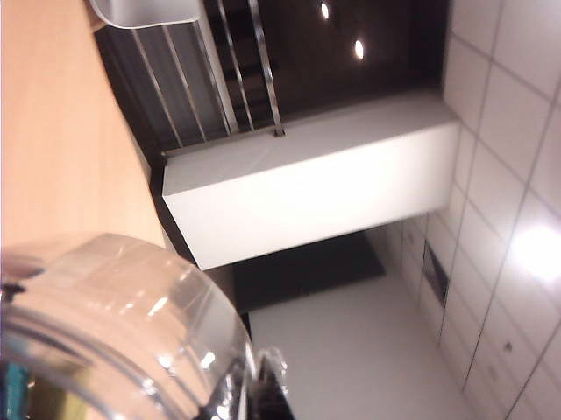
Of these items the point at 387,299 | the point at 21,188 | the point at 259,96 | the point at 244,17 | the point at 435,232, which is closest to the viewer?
the point at 21,188

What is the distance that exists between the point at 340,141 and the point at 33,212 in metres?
2.95

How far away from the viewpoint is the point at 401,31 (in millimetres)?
3100

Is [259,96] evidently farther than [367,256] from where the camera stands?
No

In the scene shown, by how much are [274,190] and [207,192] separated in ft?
1.78

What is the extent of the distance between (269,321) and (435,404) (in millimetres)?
2198

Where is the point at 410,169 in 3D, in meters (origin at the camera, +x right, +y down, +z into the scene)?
(1.034, -0.326, 3.299)

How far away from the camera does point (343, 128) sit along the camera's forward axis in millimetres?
3262

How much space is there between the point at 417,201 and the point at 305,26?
1.74 metres

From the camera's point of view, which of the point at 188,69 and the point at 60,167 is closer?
the point at 60,167

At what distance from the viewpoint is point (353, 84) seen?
10.909ft

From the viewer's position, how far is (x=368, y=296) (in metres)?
5.34

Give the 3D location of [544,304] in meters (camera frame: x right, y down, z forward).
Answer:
(1.735, 0.645, 2.678)

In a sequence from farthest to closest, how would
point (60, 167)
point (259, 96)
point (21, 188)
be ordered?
point (259, 96), point (60, 167), point (21, 188)

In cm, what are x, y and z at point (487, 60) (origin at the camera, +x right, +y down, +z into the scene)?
(128.5, -94.2, 254.6)

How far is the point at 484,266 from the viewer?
3.30 m

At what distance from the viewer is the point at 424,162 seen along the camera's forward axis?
326.9 cm

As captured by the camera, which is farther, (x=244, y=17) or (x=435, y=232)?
(x=435, y=232)

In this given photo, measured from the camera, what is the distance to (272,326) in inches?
210.17

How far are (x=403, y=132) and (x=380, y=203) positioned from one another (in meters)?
0.68

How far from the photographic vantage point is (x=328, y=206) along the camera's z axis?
342.9cm

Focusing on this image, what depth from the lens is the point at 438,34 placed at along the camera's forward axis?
120.28 inches

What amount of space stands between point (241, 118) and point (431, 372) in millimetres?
3587
